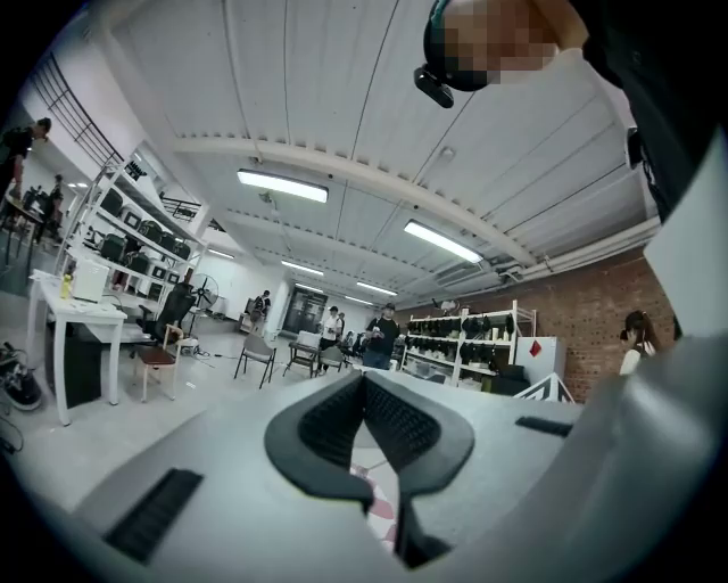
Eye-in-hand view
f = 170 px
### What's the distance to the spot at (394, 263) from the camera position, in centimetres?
381.6 centimetres

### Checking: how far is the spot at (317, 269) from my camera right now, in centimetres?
470.6 centimetres

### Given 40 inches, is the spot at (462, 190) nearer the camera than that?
no

